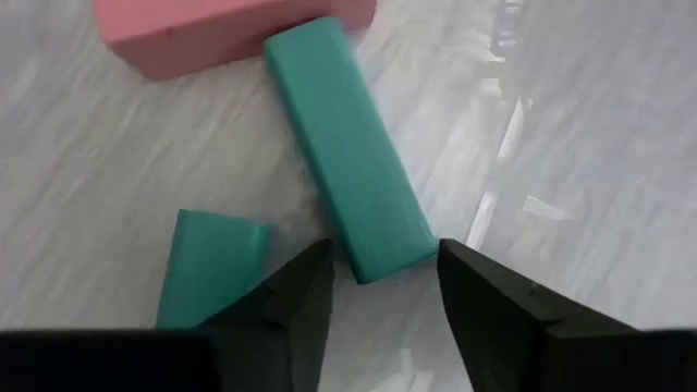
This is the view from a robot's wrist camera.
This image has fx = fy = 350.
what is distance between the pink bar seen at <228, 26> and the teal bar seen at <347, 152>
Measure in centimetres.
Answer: 4.8 centimetres
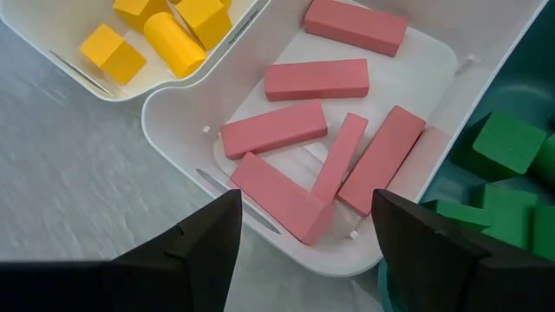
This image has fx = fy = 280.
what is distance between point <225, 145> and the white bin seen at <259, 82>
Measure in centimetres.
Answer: 6.2 centimetres
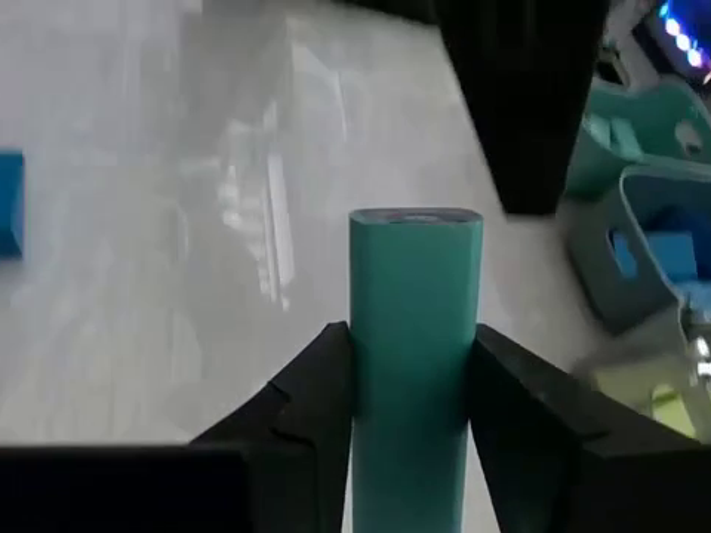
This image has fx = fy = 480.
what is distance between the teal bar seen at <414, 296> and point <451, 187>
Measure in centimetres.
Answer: 26.6 centimetres
